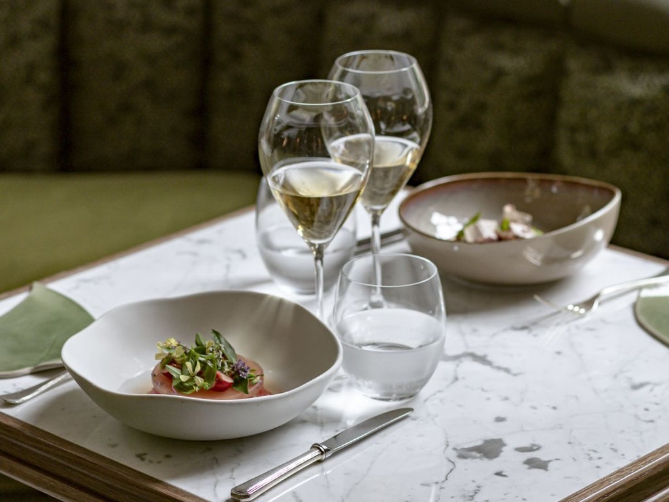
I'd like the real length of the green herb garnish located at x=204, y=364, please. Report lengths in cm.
At full length, the green herb garnish located at x=204, y=364 measures close to 8.1 cm.
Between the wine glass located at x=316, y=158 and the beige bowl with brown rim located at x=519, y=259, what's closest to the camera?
Of the wine glass located at x=316, y=158 and the beige bowl with brown rim located at x=519, y=259, nearest the camera position is the wine glass.
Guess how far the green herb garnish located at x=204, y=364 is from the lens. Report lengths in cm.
The green herb garnish located at x=204, y=364 is at a depth of 101.0 cm.
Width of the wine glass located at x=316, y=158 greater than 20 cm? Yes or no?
no
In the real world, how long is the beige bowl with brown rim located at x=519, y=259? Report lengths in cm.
The estimated length of the beige bowl with brown rim located at x=519, y=259 is 20.9 cm.
